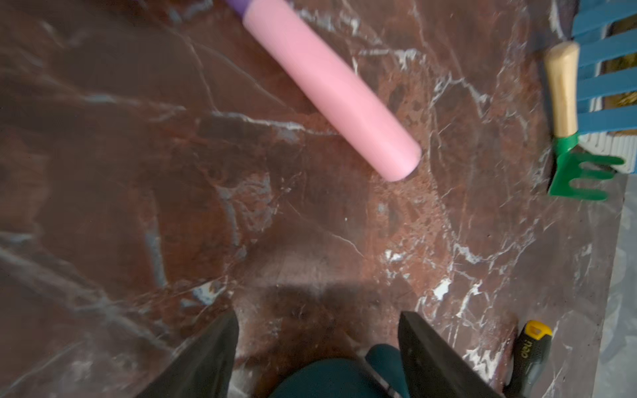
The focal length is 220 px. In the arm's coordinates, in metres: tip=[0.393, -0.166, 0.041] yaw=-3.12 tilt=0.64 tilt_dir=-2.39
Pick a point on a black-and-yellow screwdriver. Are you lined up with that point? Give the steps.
Black-and-yellow screwdriver: at (531, 347)
Spot straight below the gripper: (293, 297)
Gap right in the image ≈ 0.268 m
Gap up in the image ≈ -0.109 m
Image right, in the arm's axes = (cos(yaw), sin(yaw)) = (cos(-3.12), sin(-3.12)) = (-1.000, -0.022)
Image up, in the arm's axes = (-sin(yaw), cos(yaw)) = (0.022, -1.000)
Move = gap right × image right + gap up × image up = 0.268 × (-1.000, -0.022) + (-0.109) × (0.022, -1.000) = (-0.270, 0.103) m
Goal = tip + move = (0.393, -0.166) + (-0.270, 0.103) = (0.123, -0.063) m
Length of the move = √((-0.270)² + 0.103²) = 0.289 m
Lined up (within 0.02 m)? 0.289 ≥ 0.02, so no
